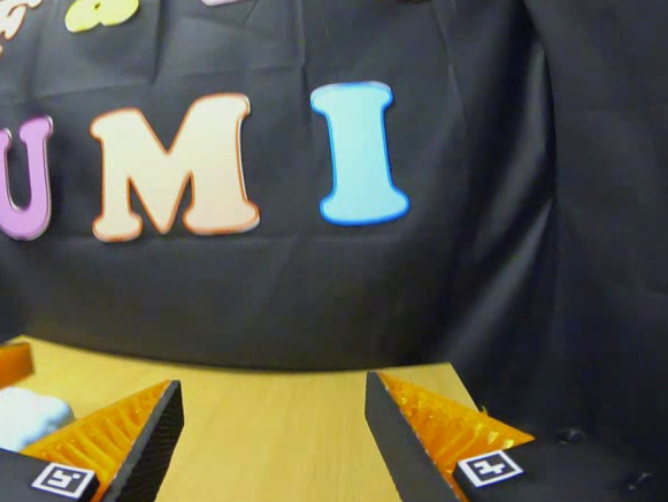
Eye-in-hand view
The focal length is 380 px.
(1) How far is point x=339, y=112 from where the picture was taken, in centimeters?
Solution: About 66.2 centimeters.
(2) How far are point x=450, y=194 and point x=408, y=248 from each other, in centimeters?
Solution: About 14.5 centimeters.
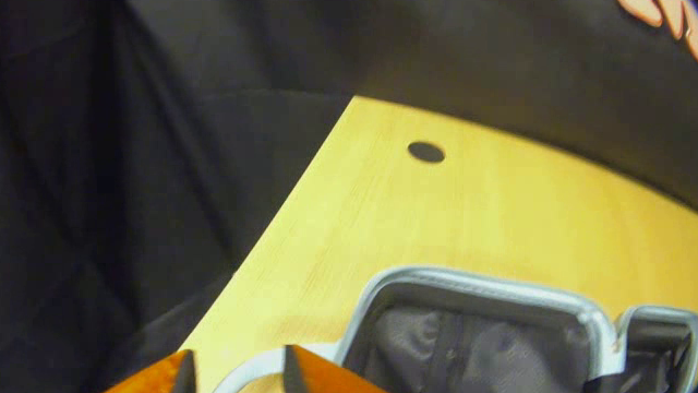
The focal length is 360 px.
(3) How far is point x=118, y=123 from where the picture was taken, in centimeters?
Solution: About 49.5 centimeters.
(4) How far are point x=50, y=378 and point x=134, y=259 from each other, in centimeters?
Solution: About 36.2 centimeters.
